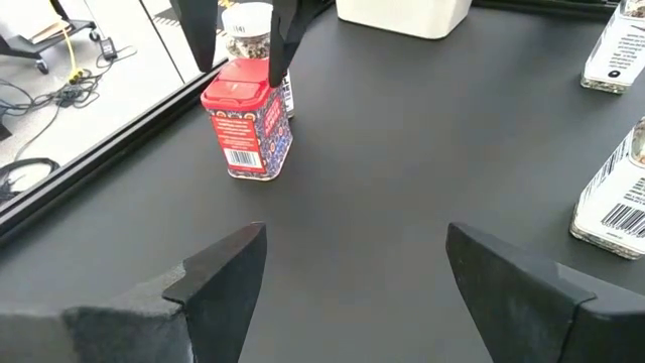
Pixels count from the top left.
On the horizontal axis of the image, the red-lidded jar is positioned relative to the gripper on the left.
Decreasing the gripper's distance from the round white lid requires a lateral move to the left.
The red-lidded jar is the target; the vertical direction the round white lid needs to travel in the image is down.
